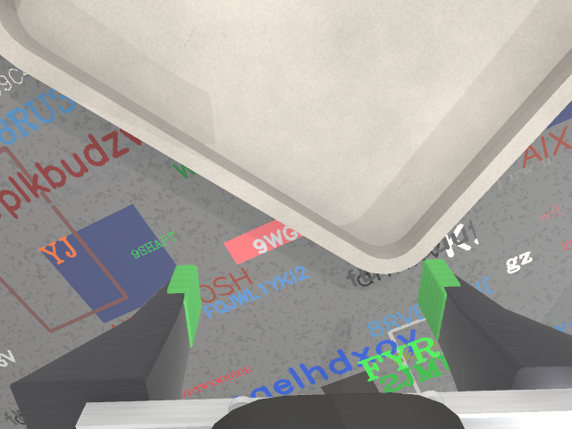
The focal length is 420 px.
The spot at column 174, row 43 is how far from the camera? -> approximately 140 millimeters
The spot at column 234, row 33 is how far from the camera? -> approximately 139 millimeters
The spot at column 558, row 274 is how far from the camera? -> approximately 188 millimeters
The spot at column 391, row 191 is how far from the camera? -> approximately 165 millimeters
